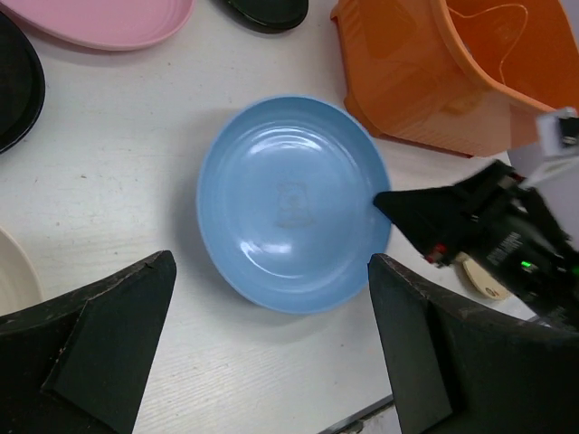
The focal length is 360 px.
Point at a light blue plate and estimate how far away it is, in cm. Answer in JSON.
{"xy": [292, 175], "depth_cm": 34.2}
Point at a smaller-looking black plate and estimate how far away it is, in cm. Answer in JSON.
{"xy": [23, 85], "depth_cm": 26.4}
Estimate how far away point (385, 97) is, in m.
0.423
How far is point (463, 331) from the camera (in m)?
0.071
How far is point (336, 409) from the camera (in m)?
0.357
